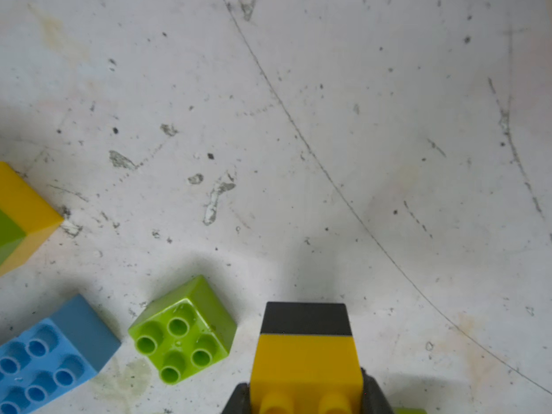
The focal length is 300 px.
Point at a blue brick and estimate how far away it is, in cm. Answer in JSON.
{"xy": [57, 353], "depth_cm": 12.8}
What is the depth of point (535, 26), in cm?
11.4
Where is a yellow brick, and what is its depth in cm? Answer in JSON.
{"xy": [305, 373], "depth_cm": 8.5}
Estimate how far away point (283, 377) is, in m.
0.084
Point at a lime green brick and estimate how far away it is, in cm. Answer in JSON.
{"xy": [184, 329], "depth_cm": 12.4}
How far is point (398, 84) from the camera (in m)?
0.119
